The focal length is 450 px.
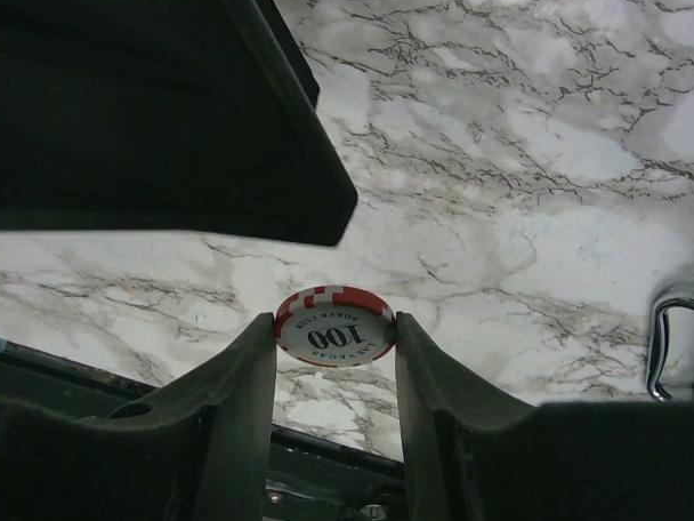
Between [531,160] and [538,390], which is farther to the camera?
[538,390]

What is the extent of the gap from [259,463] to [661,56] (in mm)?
232

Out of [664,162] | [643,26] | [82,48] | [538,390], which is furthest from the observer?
[538,390]

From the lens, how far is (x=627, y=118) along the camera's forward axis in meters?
0.213

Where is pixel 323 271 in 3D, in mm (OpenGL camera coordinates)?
(-14, -7, -274)

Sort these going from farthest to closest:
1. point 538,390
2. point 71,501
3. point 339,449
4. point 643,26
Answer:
1. point 339,449
2. point 538,390
3. point 643,26
4. point 71,501

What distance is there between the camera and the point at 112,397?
35.6 centimetres

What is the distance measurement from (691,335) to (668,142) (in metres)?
0.150

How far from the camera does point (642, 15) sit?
0.616 feet

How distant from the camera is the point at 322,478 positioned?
414 millimetres

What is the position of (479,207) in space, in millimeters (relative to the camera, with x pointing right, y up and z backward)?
(73, 29, -245)

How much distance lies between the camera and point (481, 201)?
0.243 m

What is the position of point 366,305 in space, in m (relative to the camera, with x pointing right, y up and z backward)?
(0.006, -0.013, -0.133)

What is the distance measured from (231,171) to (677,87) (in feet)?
0.734

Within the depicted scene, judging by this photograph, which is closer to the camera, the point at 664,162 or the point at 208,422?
the point at 208,422

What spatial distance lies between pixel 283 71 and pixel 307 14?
14.2 cm

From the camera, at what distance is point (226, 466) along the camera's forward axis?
3.03 inches

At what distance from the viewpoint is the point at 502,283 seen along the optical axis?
0.274 meters

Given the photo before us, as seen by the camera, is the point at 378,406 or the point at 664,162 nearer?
the point at 664,162

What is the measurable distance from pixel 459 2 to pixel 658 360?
0.264 metres

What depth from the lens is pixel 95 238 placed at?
0.875ft

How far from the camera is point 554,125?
0.710 feet

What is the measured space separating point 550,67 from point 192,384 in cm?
20.2
